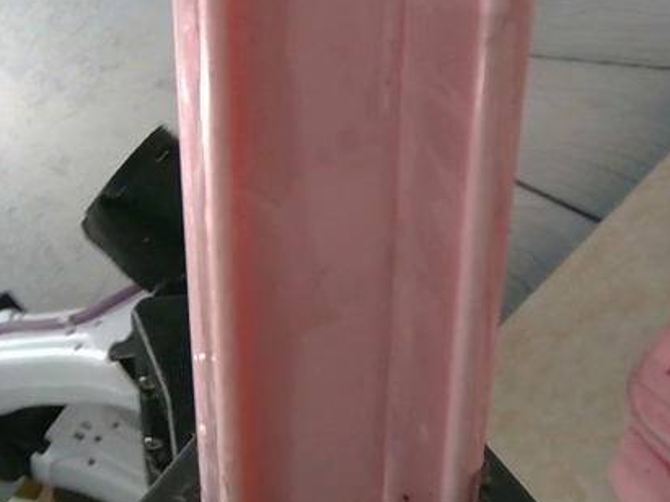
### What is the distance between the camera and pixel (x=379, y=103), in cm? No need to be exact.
7

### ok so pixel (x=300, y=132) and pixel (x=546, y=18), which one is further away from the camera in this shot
pixel (x=546, y=18)

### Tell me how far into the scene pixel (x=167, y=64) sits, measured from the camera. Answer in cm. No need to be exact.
65

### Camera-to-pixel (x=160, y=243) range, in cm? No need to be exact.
28

